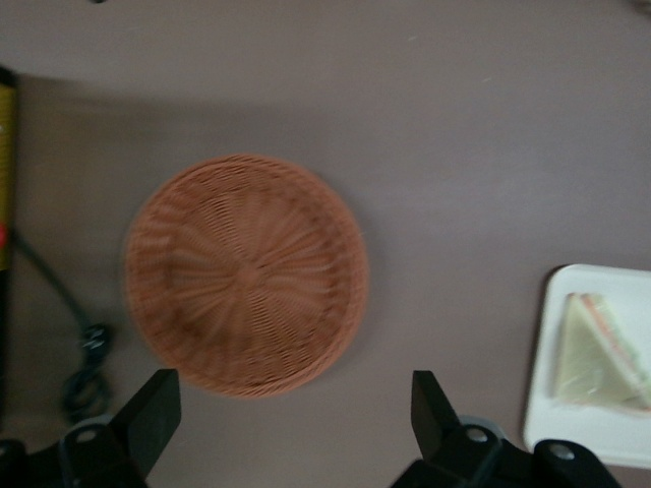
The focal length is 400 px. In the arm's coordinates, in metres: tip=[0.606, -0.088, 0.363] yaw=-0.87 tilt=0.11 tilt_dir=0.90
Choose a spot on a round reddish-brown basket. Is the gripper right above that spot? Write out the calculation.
Round reddish-brown basket: pixel (247, 269)
Where the gripper would land: (323, 274)
Offset right in the picture ≈ -0.098 m
Offset up in the picture ≈ 0.006 m
Picture right, in the arm's axes = (cos(yaw), sin(yaw)) = (cos(-0.87), sin(-0.87)) = (0.645, -0.764)
Picture up, in the arm's axes = (-sin(yaw), cos(yaw)) = (0.764, 0.645)
Move = offset right × picture right + offset up × picture up = -0.098 × (0.645, -0.764) + 0.006 × (0.764, 0.645) = (-0.059, 0.079) m
Target = tip + move = (0.606, -0.088) + (-0.059, 0.079) = (0.547, -0.009) m
Length of the move = √((-0.059)² + 0.079²) = 0.099 m
Lined up (within 0.02 m)? 0.099 ≥ 0.02, so no
